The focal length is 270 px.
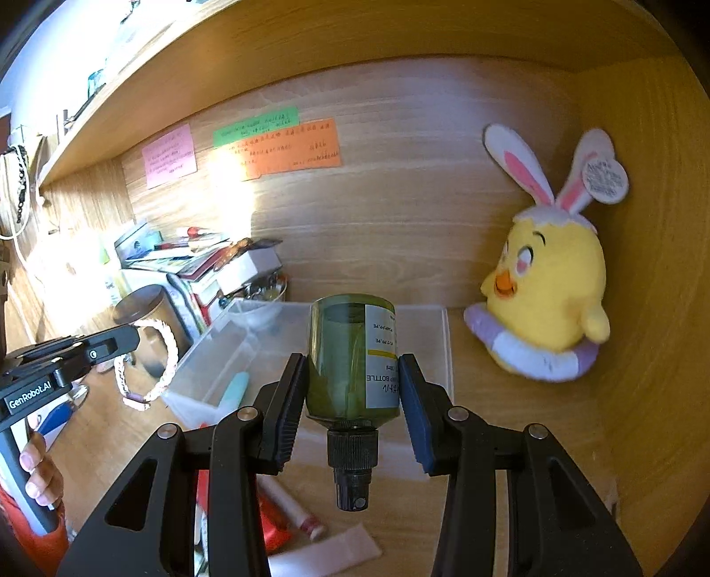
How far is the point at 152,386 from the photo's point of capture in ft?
1.006

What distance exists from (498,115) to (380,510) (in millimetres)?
417

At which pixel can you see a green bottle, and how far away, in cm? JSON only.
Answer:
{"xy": [342, 355], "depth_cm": 10.4}

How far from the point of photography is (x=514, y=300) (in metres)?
0.223

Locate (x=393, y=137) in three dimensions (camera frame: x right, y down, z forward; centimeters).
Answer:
(5.3, -18.8, 28.8)

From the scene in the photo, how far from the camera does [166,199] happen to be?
404mm

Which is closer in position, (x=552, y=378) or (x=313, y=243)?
(x=552, y=378)

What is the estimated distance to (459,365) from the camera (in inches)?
11.62

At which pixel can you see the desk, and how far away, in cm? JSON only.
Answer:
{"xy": [510, 400], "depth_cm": 23.8}

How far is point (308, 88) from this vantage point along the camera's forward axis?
0.884ft

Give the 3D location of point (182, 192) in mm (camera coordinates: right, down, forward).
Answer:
(-293, -178, 391)

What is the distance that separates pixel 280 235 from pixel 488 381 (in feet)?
1.125

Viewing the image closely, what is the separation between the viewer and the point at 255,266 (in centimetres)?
35.0

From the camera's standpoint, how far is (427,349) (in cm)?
29.8

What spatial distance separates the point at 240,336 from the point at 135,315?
0.145m

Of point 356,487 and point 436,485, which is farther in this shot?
point 436,485

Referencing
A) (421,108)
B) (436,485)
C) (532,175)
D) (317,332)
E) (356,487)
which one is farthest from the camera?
(421,108)

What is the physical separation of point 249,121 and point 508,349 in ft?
1.351

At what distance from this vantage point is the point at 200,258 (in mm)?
341
